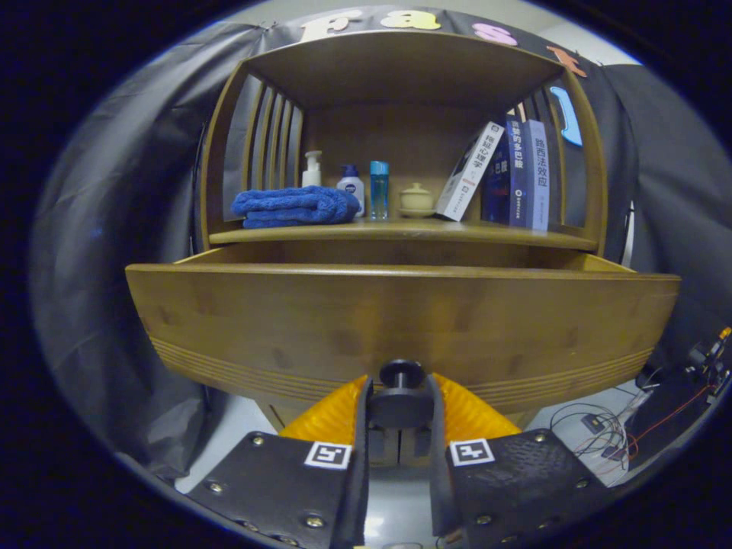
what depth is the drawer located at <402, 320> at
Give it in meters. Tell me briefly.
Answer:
The range from the camera to the drawer located at <402, 320> is 0.137 meters.
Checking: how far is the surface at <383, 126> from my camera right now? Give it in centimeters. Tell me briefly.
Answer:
Relative to the camera, the surface at <383, 126> sits at a depth of 52.6 centimeters.
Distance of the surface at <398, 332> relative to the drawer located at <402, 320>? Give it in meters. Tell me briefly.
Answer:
The drawer located at <402, 320> and the surface at <398, 332> are 0.009 meters apart.
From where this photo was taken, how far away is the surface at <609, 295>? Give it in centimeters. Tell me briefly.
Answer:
Measured from the camera, the surface at <609, 295> is 11.1 centimeters away.
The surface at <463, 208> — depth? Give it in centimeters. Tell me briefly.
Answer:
Along the camera's viewing axis, the surface at <463, 208> is 40.4 centimeters out.
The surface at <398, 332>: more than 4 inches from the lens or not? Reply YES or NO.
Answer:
YES
